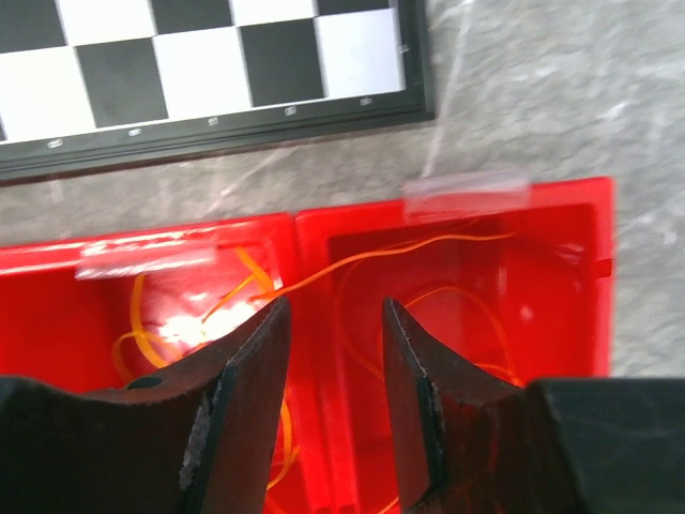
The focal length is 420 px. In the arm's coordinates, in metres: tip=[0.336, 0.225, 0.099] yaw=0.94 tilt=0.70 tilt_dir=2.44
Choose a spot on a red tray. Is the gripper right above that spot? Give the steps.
Red tray: at (543, 281)
Spot straight below the gripper: (335, 303)
Error right in the picture ≈ 0.098 m
Error up in the picture ≈ -0.002 m
Picture right, in the arm's axes = (cos(yaw), sin(yaw)) = (cos(0.94), sin(0.94)) = (0.590, 0.808)
Picture up, in the arm's axes = (-sin(yaw), cos(yaw)) = (-0.808, 0.590)
Move = error right × picture right + error up × picture up = 0.098 × (0.590, 0.808) + (-0.002) × (-0.808, 0.590) = (0.059, 0.078) m
Goal = tip + move = (0.336, 0.225) + (0.059, 0.078) = (0.395, 0.303) m
Distance to move = √(0.059² + 0.078²) = 0.098 m
Lined up (within 0.02 m)? 0.098 ≥ 0.02, so no
